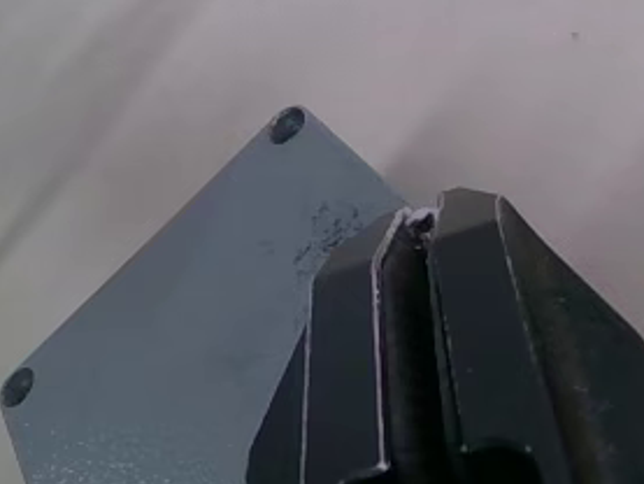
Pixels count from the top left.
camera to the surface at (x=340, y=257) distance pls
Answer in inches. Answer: 3.5 in.
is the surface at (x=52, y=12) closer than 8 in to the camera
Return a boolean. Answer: False
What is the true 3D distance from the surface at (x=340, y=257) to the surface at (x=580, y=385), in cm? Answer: Estimated: 3.2 cm.
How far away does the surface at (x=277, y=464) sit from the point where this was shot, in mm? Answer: I'd estimate 70 mm.
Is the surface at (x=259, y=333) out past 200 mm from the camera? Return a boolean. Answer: False
